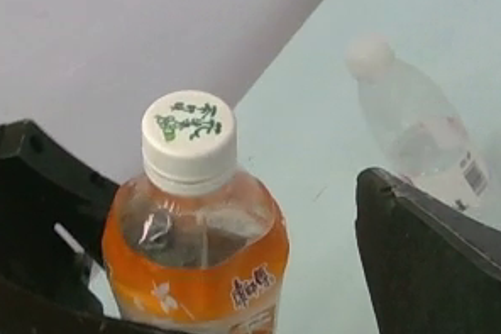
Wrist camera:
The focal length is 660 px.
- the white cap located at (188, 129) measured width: 2.8 centimeters
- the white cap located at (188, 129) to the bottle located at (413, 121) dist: 33.6 centimeters
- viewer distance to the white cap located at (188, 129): 20.1 centimeters
